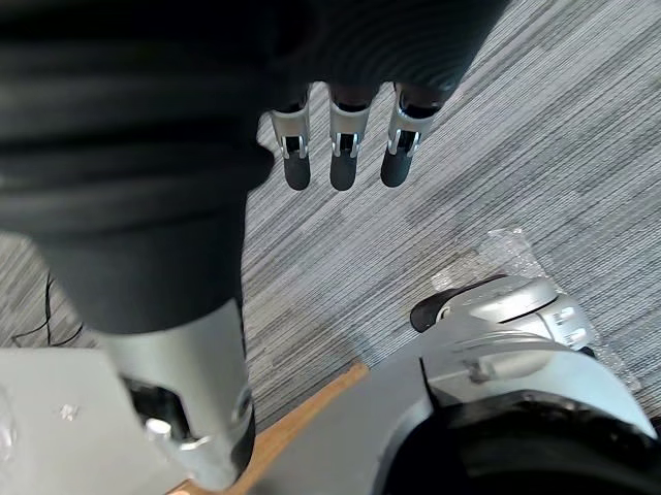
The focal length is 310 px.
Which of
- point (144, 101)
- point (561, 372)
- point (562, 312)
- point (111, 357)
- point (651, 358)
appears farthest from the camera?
point (651, 358)

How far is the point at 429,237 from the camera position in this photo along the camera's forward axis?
594mm

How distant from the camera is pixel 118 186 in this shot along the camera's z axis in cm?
4.8

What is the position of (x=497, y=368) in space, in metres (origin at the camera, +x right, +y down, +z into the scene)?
(0.065, 0.040, 0.116)

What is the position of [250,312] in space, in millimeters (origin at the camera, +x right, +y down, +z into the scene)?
(-168, 125, 731)

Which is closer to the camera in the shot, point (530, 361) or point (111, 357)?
point (111, 357)

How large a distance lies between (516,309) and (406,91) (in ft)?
0.781

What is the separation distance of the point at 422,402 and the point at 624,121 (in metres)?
0.659

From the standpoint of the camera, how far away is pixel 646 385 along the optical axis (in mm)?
467

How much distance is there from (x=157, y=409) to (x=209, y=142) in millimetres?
57

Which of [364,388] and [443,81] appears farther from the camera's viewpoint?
[364,388]

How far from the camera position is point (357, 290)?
63.8 cm

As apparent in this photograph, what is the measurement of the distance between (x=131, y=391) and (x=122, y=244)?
0.116ft

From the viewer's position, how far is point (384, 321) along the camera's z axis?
61.4cm

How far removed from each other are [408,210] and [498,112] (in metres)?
0.232

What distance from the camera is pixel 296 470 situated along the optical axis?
0.099m

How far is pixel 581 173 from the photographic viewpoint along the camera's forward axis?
1.688 feet

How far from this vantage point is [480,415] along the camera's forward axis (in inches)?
3.89

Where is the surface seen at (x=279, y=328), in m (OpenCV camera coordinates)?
(-0.096, 0.154, 0.700)

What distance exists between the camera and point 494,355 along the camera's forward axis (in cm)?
12.4

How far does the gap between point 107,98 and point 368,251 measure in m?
0.604

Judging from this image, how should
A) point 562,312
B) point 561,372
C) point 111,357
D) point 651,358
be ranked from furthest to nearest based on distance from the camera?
point 651,358 > point 562,312 > point 561,372 > point 111,357

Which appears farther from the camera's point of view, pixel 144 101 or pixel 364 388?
pixel 364 388
